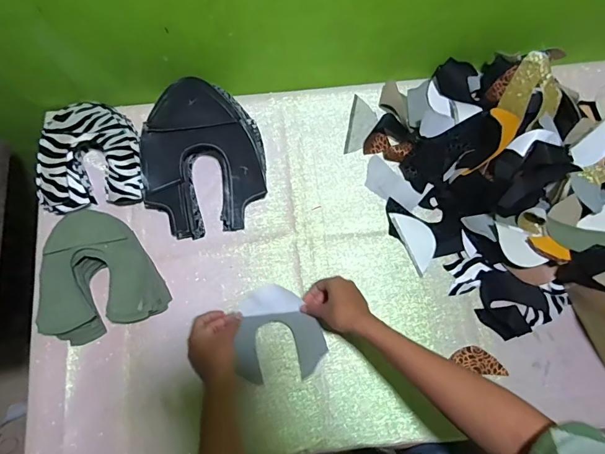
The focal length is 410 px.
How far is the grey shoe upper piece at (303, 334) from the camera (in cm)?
61.8
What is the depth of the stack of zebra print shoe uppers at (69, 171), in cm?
66.0
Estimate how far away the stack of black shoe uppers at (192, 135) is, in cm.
65.2
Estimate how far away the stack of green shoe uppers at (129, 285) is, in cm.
61.8
